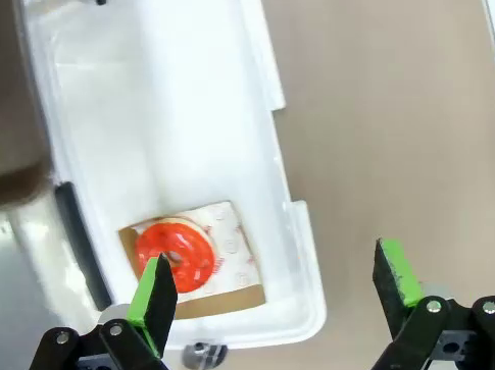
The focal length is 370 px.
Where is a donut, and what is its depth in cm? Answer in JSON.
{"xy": [176, 236], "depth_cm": 39.0}
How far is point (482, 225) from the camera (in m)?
0.374
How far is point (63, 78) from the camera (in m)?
0.408
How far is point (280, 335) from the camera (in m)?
0.409
